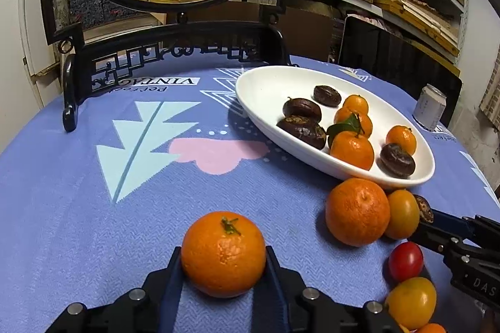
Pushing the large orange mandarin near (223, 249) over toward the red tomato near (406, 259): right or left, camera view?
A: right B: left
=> A
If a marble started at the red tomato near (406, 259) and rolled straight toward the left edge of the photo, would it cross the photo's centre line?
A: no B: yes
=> B
